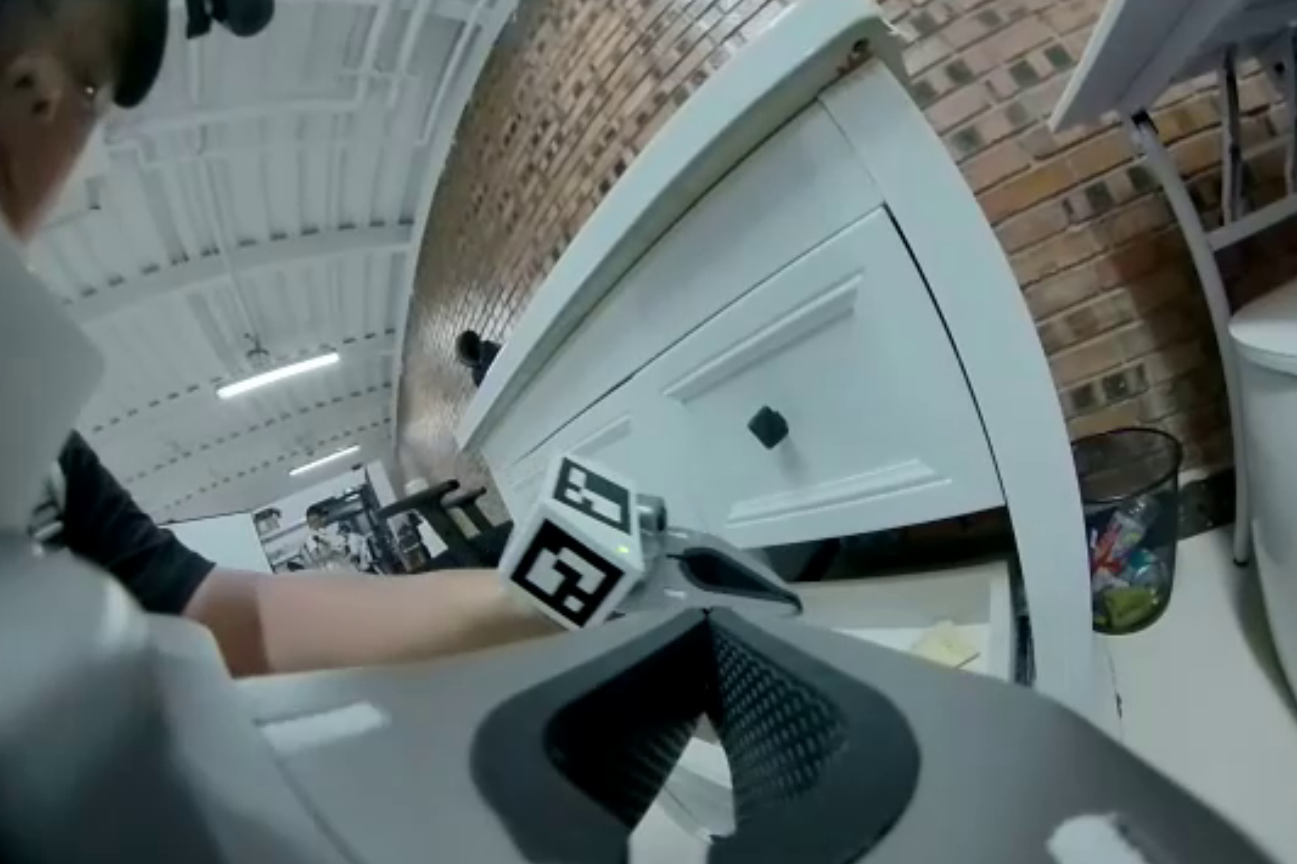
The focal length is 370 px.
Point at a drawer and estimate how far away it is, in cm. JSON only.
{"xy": [840, 341], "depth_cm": 25.4}
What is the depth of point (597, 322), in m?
0.413
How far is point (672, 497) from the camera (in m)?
0.427
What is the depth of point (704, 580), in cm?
26.8
